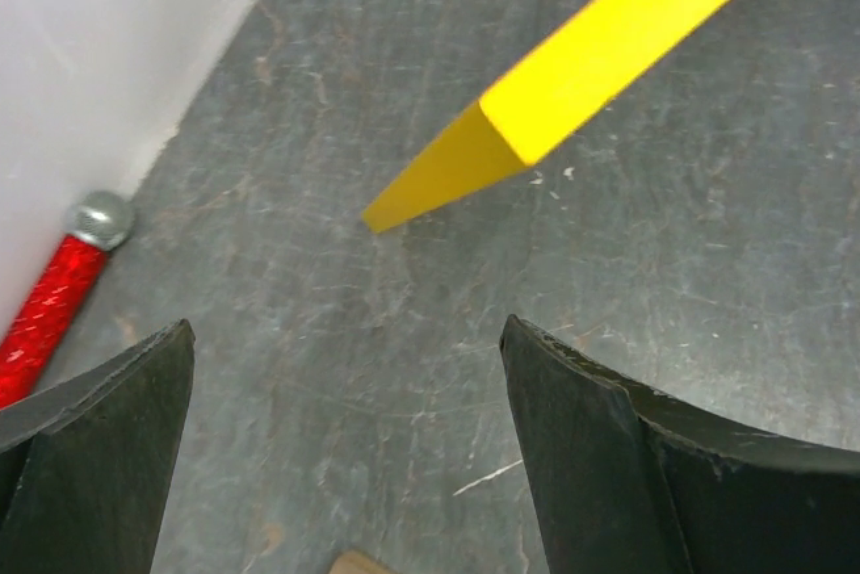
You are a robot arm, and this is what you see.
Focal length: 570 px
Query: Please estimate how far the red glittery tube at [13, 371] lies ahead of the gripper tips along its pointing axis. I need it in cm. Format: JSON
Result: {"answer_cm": 14.2}
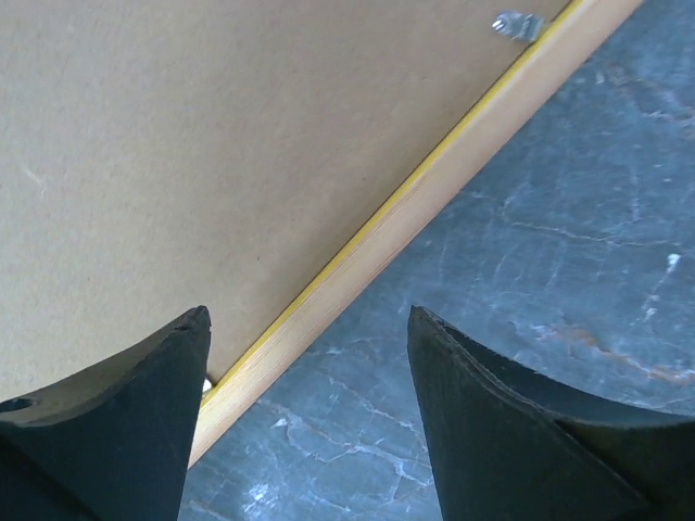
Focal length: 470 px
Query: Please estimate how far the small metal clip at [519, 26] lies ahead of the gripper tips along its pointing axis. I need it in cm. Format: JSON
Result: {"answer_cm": 8.5}
